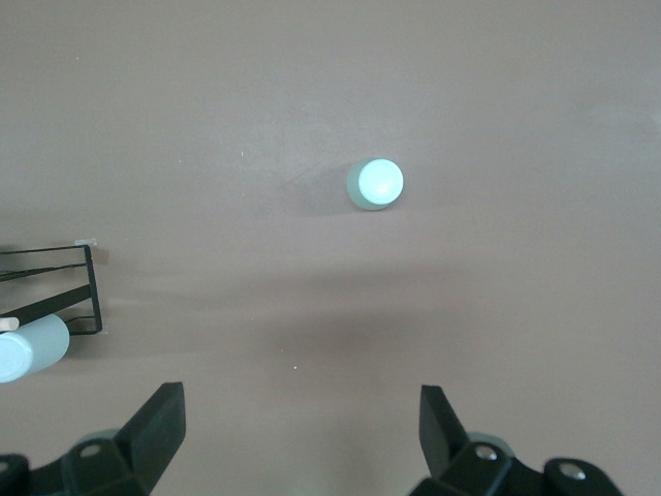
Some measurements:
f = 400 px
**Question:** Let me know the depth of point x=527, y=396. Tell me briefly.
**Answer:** Approximately 62.1 cm.

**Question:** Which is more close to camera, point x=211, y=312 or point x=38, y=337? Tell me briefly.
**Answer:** The closer one is point x=38, y=337.

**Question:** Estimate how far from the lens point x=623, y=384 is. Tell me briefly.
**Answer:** About 62.4 cm.

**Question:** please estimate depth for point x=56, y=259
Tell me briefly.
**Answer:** Somewhere near 57.0 cm.

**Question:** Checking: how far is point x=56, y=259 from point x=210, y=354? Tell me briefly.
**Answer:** Around 25.9 cm.

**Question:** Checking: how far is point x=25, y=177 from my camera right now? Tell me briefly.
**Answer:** Depth: 55.6 cm.

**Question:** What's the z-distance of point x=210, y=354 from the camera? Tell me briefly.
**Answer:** Roughly 59.6 cm.

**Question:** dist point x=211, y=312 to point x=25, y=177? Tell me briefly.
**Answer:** My estimate is 32.1 cm.

